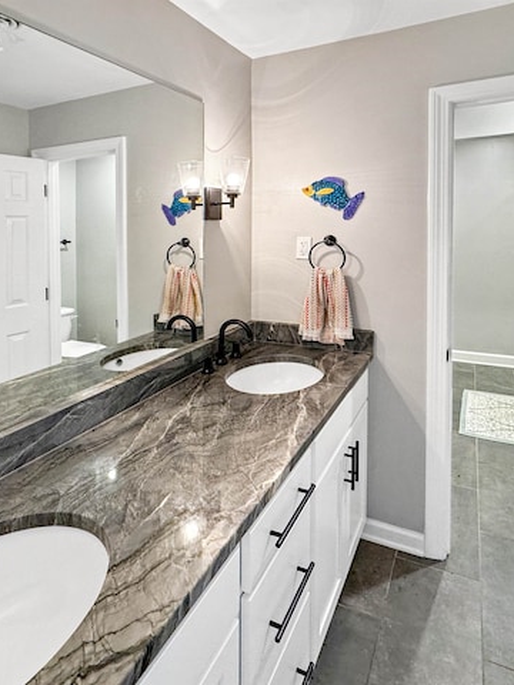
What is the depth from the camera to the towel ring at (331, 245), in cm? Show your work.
Opposite edges: (307, 252), (347, 252)
Physical span across the view ~ 18.2 cm
Apparent span = 347 - 307 = 40 px
Focal length ~ 500 px
Distance from the camera = focal length * physical span / apparent span = 500 * 18.2 / 40 = 227.5 cm
